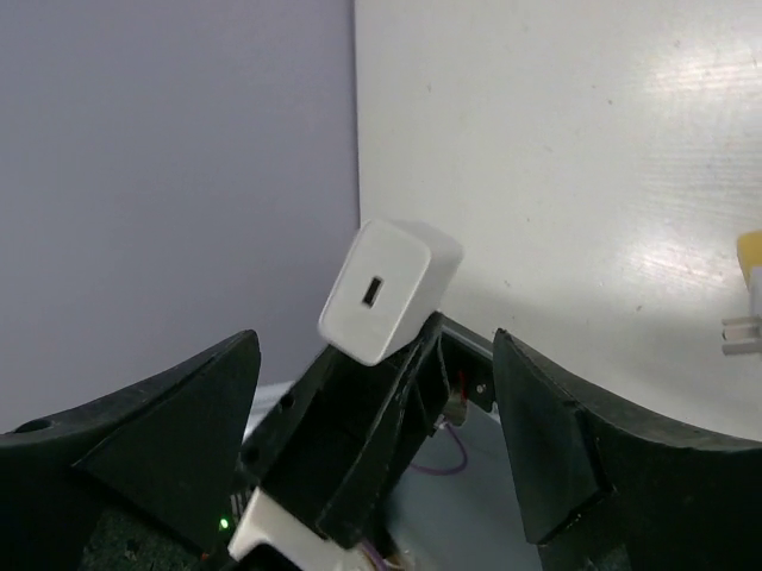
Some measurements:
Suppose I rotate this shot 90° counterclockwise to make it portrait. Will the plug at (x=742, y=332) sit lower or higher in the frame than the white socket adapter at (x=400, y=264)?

Higher

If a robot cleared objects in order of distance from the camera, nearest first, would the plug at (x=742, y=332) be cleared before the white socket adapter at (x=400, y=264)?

No

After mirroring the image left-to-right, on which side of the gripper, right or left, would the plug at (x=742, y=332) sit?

Left

